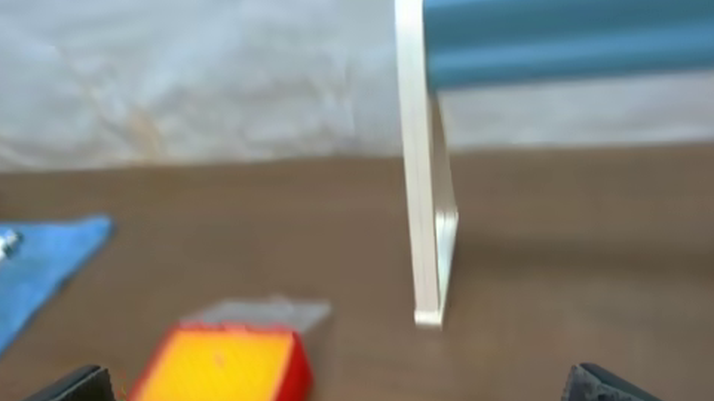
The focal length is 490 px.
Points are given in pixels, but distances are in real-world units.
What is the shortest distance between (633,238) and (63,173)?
0.950 m

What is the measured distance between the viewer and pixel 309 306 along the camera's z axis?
50.1 centimetres

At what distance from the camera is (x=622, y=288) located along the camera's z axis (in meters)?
0.453

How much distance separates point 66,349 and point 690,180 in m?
0.722

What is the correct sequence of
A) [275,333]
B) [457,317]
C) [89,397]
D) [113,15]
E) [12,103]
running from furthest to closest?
[12,103] → [113,15] → [457,317] → [275,333] → [89,397]

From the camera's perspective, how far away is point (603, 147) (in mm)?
654

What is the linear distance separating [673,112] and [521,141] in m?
0.180

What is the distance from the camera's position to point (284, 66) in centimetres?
71.4

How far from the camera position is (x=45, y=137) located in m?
0.911

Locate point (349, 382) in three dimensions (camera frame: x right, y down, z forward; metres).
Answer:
(-0.007, 0.158, 0.416)

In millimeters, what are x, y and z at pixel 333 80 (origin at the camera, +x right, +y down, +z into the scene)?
(-35, -171, 706)

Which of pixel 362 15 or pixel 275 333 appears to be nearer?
pixel 275 333

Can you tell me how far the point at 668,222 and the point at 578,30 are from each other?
28.6 cm

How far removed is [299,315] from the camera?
0.492m

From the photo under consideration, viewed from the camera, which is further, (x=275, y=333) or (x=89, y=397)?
(x=275, y=333)

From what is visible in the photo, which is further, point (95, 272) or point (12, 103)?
point (12, 103)

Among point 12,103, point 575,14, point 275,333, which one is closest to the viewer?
point 575,14

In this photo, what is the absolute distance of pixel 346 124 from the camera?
73.9 centimetres

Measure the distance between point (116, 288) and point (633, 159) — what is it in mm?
660

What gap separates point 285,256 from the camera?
0.579 meters

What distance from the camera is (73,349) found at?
1.659ft

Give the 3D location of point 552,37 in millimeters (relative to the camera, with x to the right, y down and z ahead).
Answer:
(133, -111, 341)

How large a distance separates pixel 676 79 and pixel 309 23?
1.523 ft
